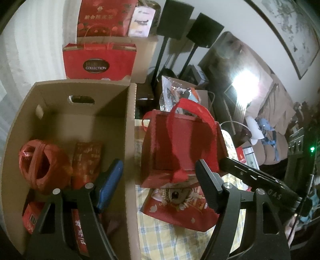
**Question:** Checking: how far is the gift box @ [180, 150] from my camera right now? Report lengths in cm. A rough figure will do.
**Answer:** 15 cm.

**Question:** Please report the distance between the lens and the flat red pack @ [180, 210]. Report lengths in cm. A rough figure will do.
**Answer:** 21 cm.

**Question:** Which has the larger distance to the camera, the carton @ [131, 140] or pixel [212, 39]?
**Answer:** Pixel [212, 39].

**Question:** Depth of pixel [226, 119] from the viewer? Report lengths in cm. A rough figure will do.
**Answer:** 60 cm.

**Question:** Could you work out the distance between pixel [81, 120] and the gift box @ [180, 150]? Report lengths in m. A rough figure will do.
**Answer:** 0.25 m.

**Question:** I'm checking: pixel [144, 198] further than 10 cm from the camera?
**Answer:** Yes.

